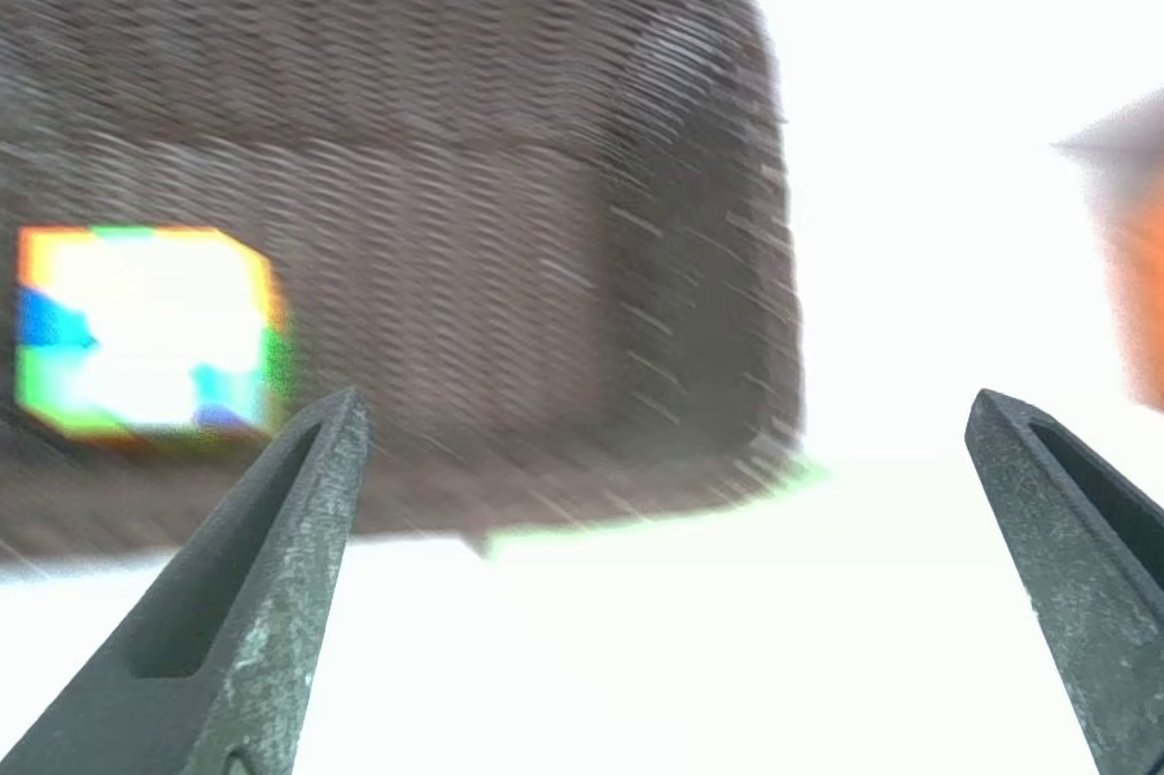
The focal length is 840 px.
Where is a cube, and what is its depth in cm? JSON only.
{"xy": [144, 333], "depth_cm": 25.1}
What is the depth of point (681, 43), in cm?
29.9
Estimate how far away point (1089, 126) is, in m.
0.421
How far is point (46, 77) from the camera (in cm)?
29.6
